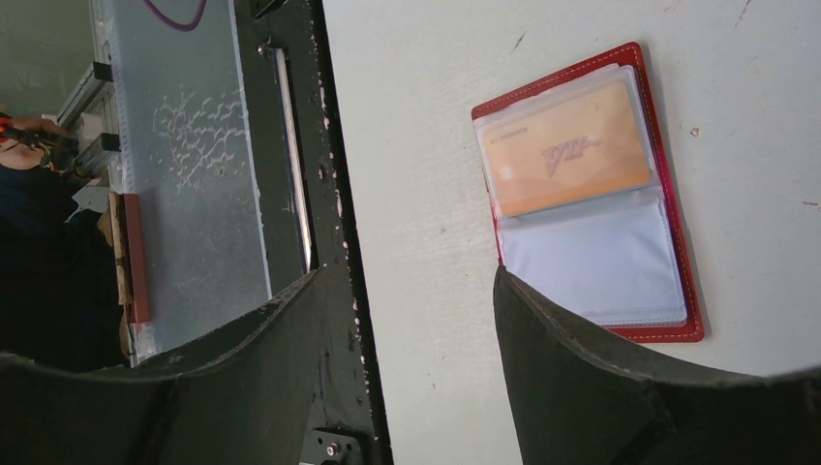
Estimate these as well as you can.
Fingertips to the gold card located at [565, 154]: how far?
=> about 13.8 cm
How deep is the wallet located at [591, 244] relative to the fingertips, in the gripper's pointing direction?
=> about 6.1 cm
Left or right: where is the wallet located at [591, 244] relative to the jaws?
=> right
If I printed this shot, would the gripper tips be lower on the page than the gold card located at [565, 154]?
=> yes
